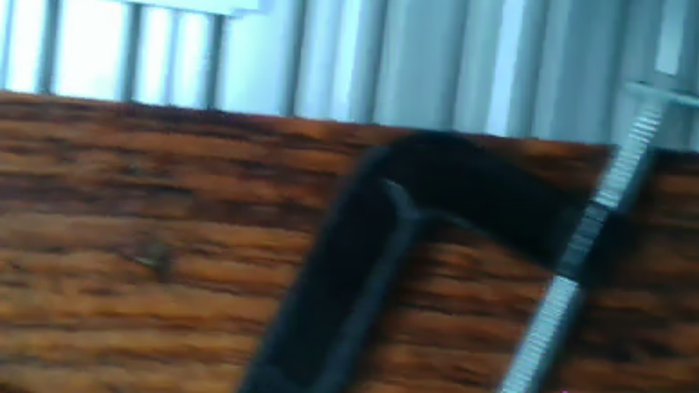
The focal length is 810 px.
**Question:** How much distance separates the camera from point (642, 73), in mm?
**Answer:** About 403 millimetres.

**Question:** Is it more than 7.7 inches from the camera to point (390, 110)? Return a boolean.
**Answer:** True

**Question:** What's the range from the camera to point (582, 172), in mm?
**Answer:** About 383 millimetres from the camera.

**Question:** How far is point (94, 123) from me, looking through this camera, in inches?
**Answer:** 14.9 inches, roughly.

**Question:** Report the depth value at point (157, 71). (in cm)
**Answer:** Its depth is about 41.2 centimetres.

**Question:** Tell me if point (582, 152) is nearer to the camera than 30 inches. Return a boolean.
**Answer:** True

